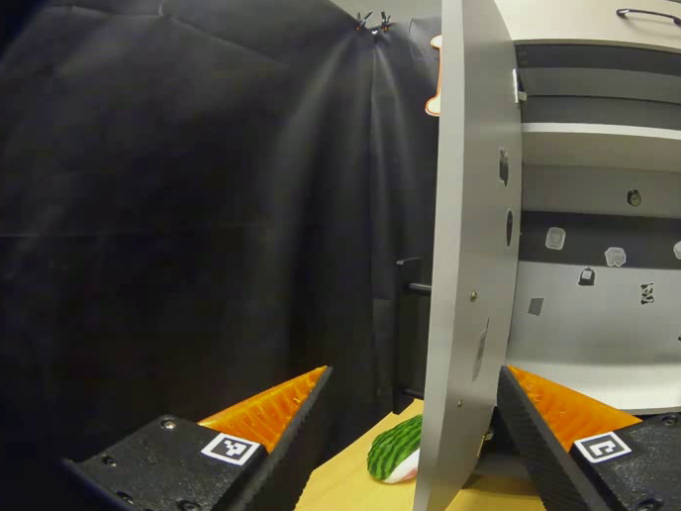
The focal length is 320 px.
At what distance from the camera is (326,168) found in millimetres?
869

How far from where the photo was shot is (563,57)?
33.0 cm

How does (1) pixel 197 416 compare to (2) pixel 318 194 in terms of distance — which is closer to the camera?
(1) pixel 197 416

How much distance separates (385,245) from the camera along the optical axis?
97.4 cm

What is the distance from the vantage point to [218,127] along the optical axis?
645mm

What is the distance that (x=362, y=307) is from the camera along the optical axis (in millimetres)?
1004

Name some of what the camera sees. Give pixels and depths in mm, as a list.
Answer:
- green striped toy (395, 459): 582 mm

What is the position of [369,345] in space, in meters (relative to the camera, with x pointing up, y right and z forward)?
(-0.345, 0.088, 1.032)

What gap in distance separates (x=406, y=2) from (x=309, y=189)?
3.161 feet

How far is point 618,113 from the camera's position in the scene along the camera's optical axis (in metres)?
0.412

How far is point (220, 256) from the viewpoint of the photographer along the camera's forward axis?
69.8 cm

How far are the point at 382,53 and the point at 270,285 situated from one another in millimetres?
948

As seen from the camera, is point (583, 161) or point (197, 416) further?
point (197, 416)

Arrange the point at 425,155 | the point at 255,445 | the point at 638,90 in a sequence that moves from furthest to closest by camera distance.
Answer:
the point at 425,155
the point at 638,90
the point at 255,445

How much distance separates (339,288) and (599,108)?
0.876 metres

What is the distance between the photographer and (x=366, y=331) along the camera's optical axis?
101.9cm

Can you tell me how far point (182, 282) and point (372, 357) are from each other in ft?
2.275

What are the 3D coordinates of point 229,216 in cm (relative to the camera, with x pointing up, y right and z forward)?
(9.8, -26.4, 70.4)
